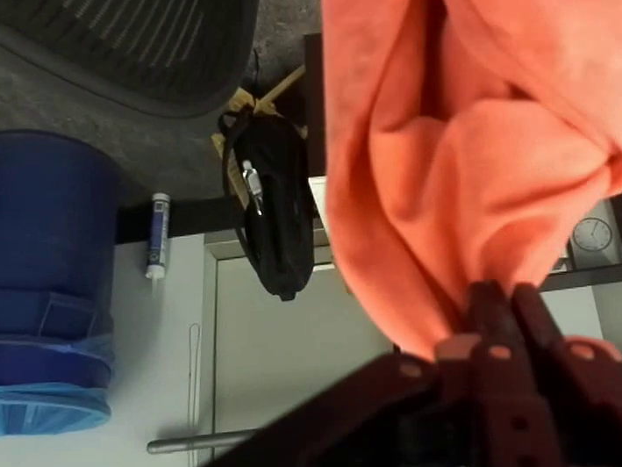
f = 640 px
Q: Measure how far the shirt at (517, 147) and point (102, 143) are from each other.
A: roughly 2.21 m
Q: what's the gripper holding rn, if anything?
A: an orange cloth
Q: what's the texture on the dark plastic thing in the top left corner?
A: It has a row of parallel ribs or slots.
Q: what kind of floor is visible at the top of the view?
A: bare grey floor, looks like concrete
